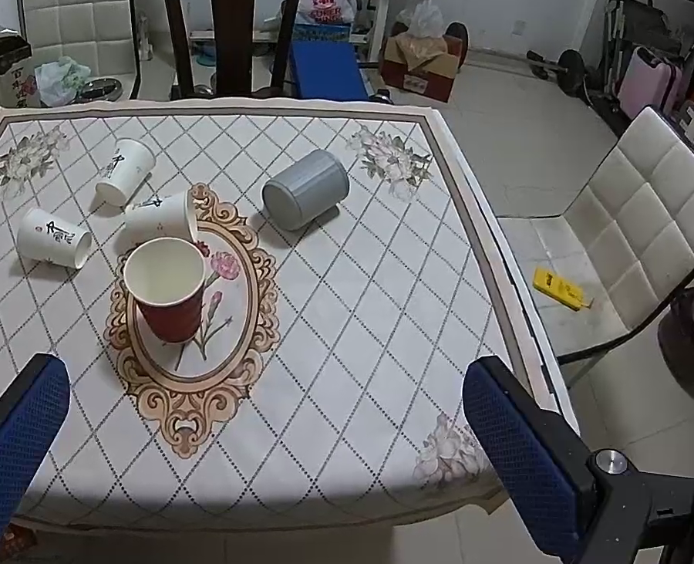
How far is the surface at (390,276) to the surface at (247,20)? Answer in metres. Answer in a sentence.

Between the surface at (390,276) and the surface at (247,20), the distance is 1.03 m.

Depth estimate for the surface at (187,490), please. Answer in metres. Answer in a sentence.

Relative to the camera, the surface at (187,490) sits at a depth of 0.44 m.

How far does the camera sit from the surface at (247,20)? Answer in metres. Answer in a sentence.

The estimated depth of the surface at (247,20) from the camera is 1.24 m.

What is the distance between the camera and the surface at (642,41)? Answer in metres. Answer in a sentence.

The distance from the camera to the surface at (642,41) is 2.35 m.

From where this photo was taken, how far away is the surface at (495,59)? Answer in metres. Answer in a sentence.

The surface at (495,59) is at a depth of 2.73 m.

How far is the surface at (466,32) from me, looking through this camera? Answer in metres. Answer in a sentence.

The depth of the surface at (466,32) is 2.36 m.

